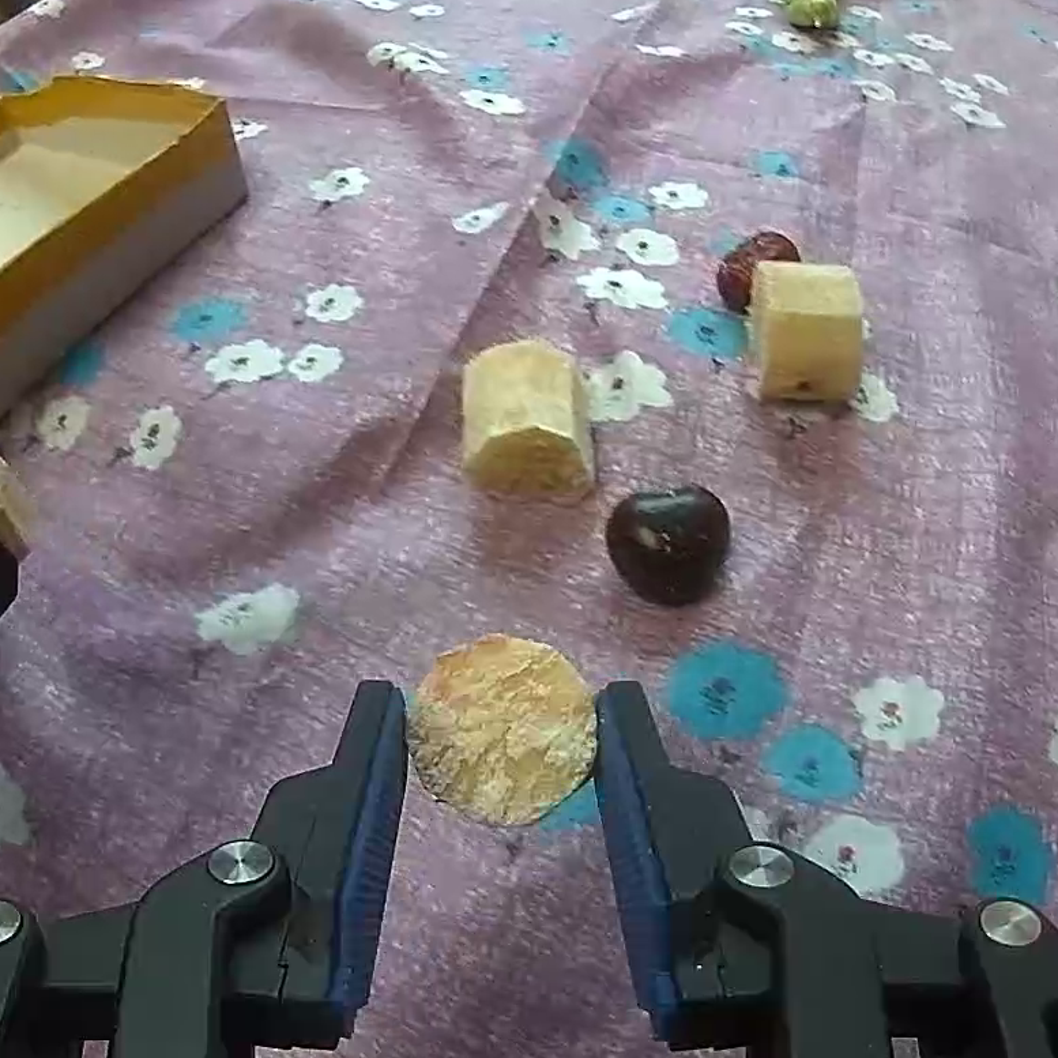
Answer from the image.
Can the hand, opened 0.01 meters, get around the pale chunk at [530, 439]?
no
Using depth, how far is the yellow-rimmed tray at [37, 211] from the pale chunk at [530, 439]?
approximately 0.270 meters
So how far away from us is the yellow-rimmed tray at [37, 211] in this picture?
approximately 0.319 meters
